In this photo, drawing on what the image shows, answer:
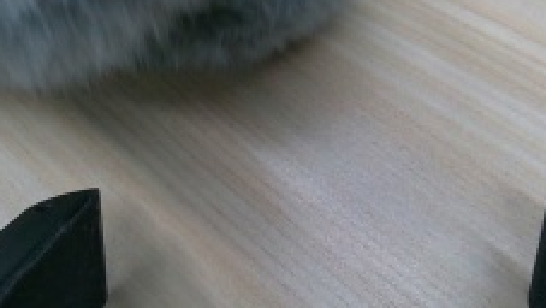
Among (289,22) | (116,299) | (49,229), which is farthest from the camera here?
(289,22)

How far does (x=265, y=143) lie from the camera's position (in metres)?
0.121

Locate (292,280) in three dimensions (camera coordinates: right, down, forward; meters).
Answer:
(0.004, 0.026, 0.105)

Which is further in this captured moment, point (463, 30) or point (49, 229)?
point (463, 30)

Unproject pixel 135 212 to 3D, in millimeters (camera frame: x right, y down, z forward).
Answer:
(-30, 13, 112)

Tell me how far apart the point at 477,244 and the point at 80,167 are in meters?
0.088

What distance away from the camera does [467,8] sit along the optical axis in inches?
5.61

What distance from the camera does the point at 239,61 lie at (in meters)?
0.125

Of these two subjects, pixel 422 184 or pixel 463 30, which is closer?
pixel 422 184

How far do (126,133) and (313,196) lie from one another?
0.150 feet

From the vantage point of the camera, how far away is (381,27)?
13.9 cm

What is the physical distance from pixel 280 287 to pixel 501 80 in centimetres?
7.6

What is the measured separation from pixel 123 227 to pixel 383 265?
5.5cm

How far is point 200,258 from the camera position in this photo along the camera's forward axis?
4.21 inches

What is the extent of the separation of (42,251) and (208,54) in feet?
0.219

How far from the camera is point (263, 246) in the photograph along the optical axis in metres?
0.109

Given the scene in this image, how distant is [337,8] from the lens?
0.141 meters

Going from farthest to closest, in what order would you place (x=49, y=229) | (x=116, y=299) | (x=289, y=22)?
(x=289, y=22)
(x=116, y=299)
(x=49, y=229)

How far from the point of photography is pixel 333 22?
0.457ft

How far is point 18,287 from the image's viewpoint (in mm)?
60

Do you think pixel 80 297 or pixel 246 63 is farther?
pixel 246 63

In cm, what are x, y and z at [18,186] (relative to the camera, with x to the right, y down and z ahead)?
(-5.6, 0.7, 11.4)

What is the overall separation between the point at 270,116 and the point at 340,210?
0.028 m
